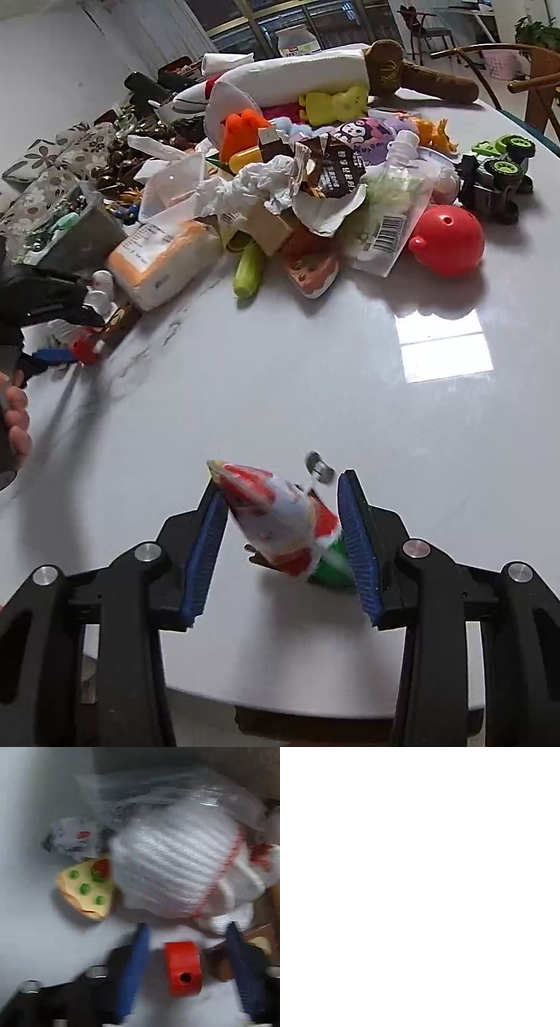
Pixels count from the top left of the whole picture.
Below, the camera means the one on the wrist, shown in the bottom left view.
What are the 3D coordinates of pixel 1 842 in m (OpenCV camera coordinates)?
(-0.106, -0.030, 0.149)

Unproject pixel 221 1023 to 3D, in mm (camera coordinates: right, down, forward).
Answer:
(47, 89, 124)

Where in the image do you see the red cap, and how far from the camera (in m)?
(183, 968), 0.104 m

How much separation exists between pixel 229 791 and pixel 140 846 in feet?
0.148

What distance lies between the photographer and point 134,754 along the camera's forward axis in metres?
0.079

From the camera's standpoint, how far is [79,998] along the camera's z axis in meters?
0.072

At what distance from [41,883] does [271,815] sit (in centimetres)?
14.7

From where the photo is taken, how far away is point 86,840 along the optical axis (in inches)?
4.82

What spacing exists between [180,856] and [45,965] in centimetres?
10.7

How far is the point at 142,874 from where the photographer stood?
0.101 meters

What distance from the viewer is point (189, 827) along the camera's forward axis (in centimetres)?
9.1

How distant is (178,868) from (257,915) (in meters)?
0.068

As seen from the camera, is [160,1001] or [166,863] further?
[160,1001]

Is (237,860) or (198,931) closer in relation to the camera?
(237,860)

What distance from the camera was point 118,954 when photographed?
0.320 ft

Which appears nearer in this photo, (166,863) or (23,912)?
(166,863)

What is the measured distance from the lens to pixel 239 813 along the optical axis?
9.4 cm

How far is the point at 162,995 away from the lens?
5.07 inches
